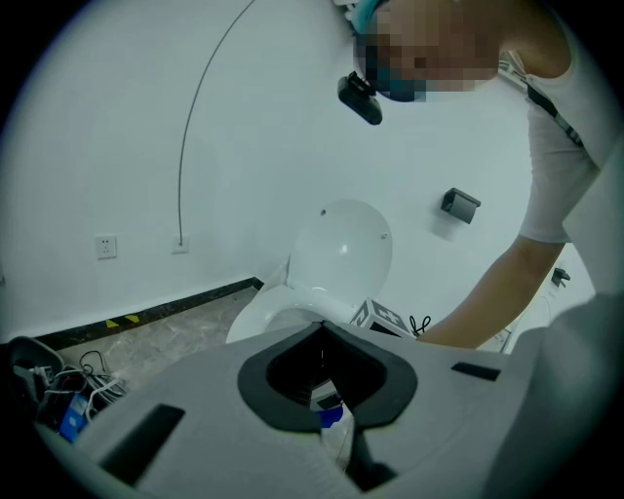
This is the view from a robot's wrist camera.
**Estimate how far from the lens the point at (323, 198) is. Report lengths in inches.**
35.0 in

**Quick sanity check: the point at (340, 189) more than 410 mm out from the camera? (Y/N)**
Y

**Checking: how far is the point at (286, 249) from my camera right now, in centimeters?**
102.5 cm

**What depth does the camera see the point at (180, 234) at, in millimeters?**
556 mm

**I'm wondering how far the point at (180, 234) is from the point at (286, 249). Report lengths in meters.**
0.642 m

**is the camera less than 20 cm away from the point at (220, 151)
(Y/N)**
N

